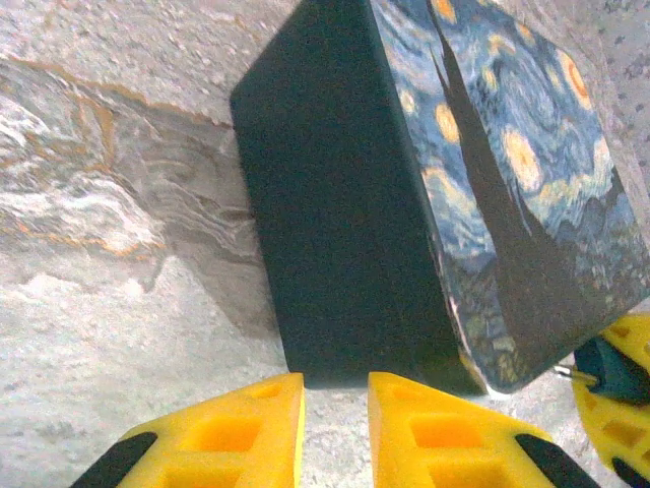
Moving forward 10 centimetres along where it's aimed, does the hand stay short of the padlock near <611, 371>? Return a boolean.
False
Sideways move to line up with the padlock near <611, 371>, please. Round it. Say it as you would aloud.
Right: ten centimetres.
